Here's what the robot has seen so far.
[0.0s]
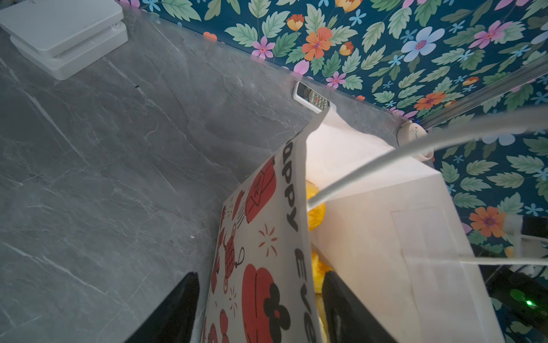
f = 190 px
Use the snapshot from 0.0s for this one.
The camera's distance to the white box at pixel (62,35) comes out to 26 centimetres.
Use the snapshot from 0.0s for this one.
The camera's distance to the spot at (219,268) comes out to 22 centimetres.
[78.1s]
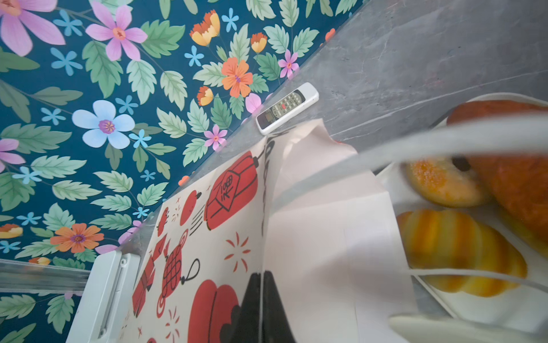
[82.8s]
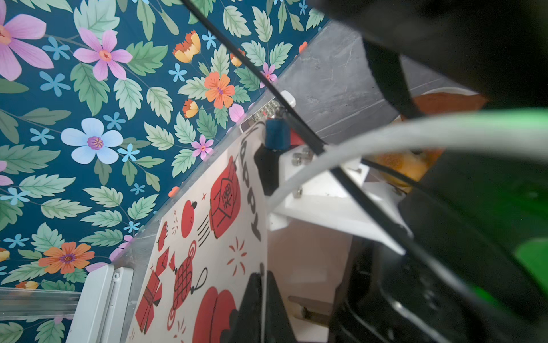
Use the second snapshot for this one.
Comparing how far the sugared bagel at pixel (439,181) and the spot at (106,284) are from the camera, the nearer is the sugared bagel at pixel (439,181).
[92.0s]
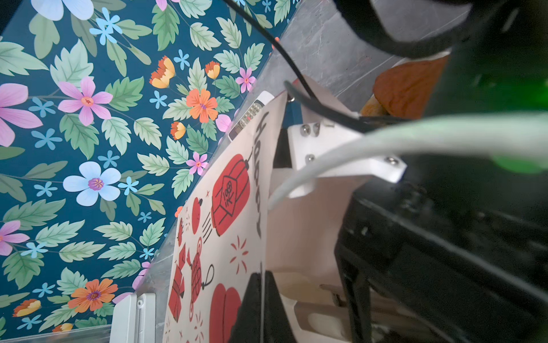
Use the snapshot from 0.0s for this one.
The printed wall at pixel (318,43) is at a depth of 48 centimetres.
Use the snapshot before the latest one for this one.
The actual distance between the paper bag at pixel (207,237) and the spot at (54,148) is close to 37 centimetres.
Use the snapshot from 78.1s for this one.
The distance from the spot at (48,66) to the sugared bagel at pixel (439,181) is 53 centimetres.
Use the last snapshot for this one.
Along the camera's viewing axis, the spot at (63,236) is 38 centimetres out.
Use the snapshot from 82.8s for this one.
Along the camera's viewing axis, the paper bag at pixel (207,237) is 16 centimetres out.
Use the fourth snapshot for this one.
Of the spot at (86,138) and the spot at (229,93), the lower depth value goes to the spot at (86,138).
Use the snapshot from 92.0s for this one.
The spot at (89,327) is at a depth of 47 centimetres.
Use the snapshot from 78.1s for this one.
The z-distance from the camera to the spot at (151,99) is 36 centimetres.
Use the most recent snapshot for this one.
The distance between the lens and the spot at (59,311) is 41 centimetres.
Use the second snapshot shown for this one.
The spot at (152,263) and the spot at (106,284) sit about 24 centimetres from each other.
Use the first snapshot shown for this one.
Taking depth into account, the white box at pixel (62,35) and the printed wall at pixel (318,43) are 49 centimetres apart.
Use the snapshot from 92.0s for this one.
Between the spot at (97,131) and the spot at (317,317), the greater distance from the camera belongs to the spot at (97,131).
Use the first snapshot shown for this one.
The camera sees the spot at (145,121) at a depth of 33 centimetres.
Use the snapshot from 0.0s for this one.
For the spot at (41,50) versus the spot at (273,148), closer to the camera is the spot at (41,50).
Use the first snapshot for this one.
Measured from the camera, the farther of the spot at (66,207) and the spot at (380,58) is the spot at (380,58).
